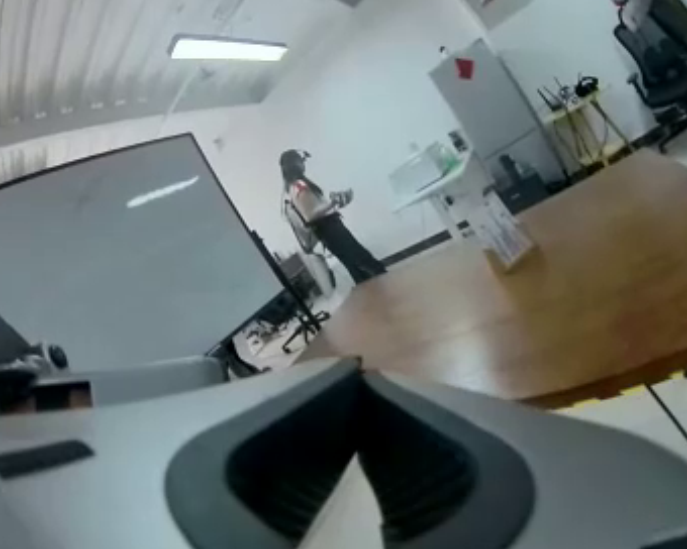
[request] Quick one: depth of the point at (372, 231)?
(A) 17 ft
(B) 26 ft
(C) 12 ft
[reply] C
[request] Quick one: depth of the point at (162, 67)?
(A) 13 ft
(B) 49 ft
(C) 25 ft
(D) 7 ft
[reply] D
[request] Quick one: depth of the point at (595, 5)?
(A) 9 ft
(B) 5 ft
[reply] B
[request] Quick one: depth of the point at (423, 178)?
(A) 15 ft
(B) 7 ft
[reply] B
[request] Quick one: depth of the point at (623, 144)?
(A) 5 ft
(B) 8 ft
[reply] A
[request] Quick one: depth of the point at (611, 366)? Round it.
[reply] 1 ft.
